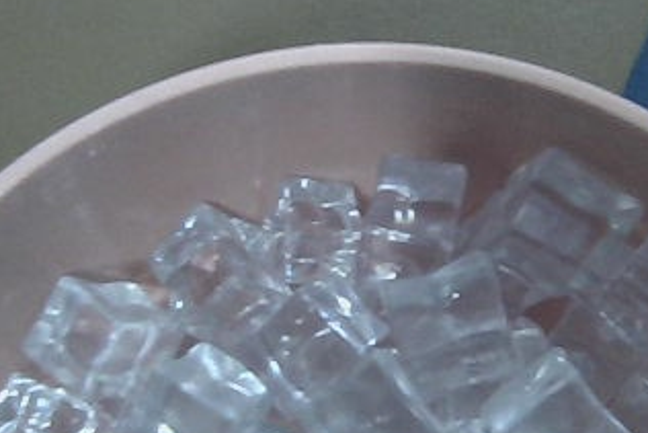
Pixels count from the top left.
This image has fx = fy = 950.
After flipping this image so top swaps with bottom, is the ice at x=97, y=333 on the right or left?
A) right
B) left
B
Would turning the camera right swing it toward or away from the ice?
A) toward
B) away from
B
